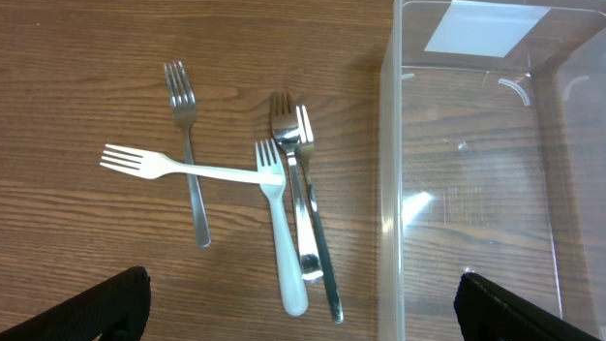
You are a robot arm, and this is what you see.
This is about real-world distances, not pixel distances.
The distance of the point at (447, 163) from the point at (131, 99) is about 33 cm.
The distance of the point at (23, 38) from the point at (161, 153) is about 21 cm.
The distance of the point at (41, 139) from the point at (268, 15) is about 27 cm.
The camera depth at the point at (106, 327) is 8 cm.
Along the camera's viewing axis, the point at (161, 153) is 31 cm out.
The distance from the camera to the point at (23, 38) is 35 cm.
